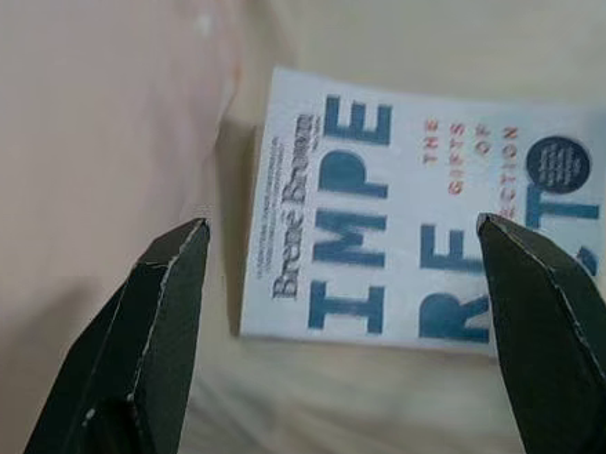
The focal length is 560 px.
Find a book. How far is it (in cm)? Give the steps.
Position in the image: (376, 180)
Edges: (252, 201), (601, 237)
Size in pixels = sqrt((601 - 252)**2 + (237 - 201)**2) = 351 px
Real size ~ 19.0 cm
Depth = focal length * real size / size in pixels = 560 * 19.0 / 351 = 30.3 cm
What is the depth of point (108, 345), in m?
0.075
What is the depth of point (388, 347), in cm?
28.5
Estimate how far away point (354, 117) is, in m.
0.308
